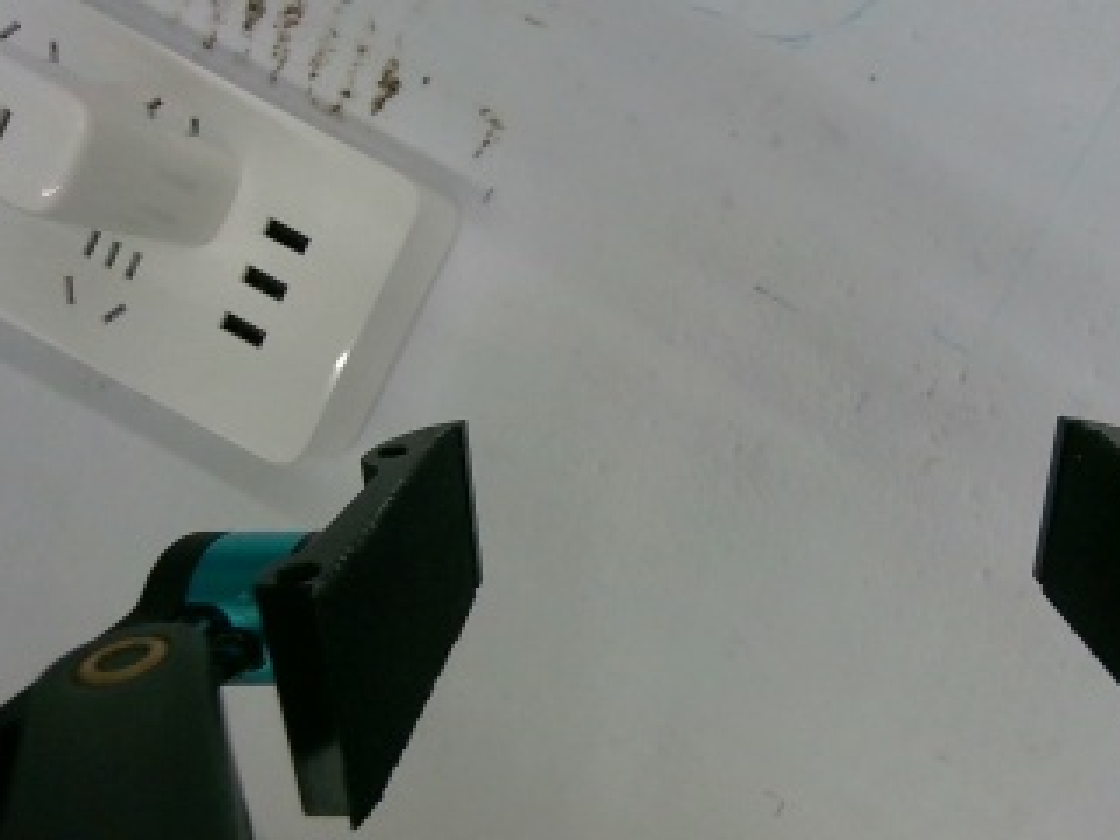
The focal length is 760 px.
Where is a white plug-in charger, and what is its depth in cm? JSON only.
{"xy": [176, 229], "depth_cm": 19.2}
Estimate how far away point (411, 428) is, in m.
0.231
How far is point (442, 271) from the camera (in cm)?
22.7
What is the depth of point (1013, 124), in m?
0.216
